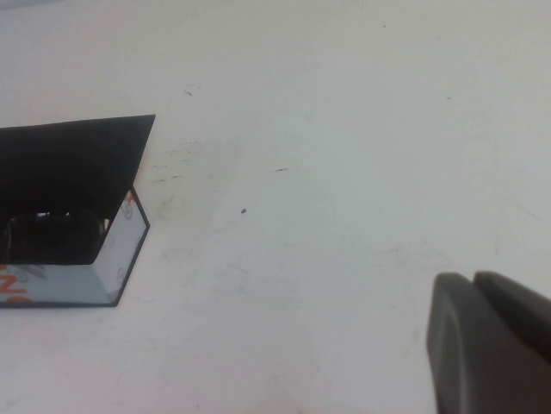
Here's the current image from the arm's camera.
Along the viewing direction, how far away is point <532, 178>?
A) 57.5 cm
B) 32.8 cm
B
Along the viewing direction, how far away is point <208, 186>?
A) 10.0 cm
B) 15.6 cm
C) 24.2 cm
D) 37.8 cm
D
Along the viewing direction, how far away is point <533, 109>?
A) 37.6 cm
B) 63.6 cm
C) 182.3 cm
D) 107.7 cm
A
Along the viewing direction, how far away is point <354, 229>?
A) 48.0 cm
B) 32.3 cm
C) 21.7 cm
B
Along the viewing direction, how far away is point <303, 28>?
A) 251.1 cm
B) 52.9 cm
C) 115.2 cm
B
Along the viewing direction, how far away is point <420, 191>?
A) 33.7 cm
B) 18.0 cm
A
